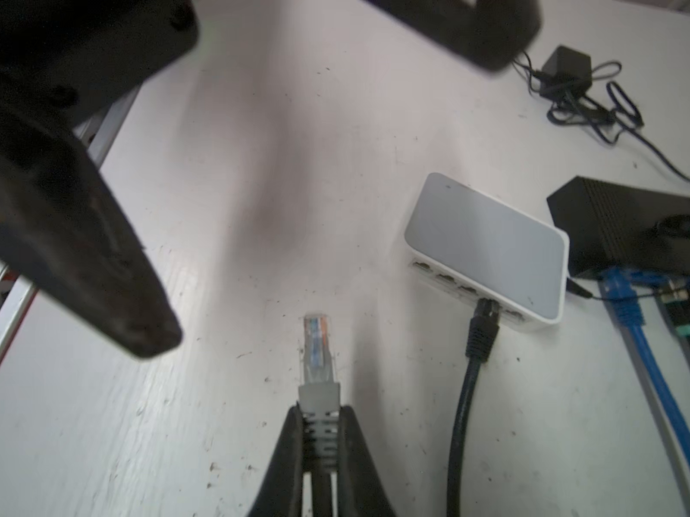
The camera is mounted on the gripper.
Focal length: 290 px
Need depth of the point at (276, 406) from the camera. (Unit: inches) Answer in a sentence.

The depth is 6 in.

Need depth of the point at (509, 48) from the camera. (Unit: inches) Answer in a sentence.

The depth is 3 in.

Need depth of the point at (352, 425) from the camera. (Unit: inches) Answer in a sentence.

The depth is 3 in.

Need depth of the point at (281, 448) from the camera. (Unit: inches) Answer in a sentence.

The depth is 3 in.

